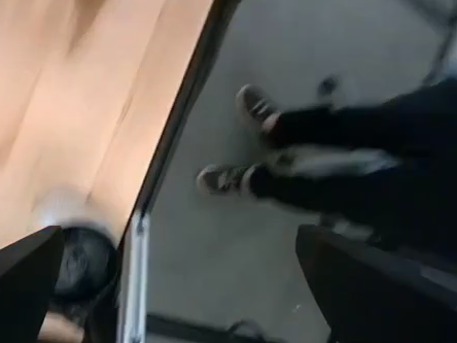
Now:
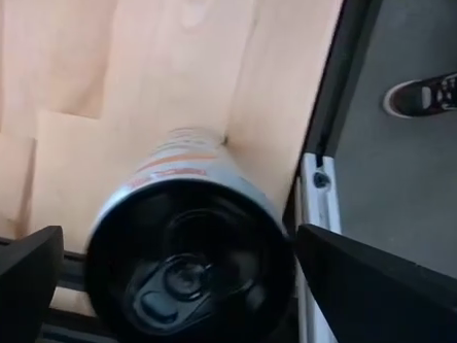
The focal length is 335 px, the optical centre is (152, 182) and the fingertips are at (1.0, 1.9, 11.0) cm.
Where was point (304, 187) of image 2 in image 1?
[130, 234]
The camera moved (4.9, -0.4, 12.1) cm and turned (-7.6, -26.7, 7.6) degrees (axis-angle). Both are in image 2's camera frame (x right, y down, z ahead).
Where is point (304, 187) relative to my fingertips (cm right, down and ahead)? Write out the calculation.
Match in image 1: (130, 234)
Lens distortion: small
Corrected for the turn = (130, 234) rotated by (7.6, 26.7, -7.6) degrees = (298, 183)
Parallax in x = 298 - 304 = -6 px, too small to triangulate
Depth ≈ 21.9 cm
Right of the camera = (x - centre x) * depth / focal length = (304 - 152) * 21.9 / 335 = 9.9 cm
Down from the camera = (y - centre y) * depth / focal length = (187 - 182) * 21.9 / 335 = 0.3 cm
From the fingertips = (right, down, depth) - fingertips = (9.9, 0.3, 21.9) - (1.0, 1.9, 11.0) = (8.9, -1.6, 10.9) cm
Between the fingers? no
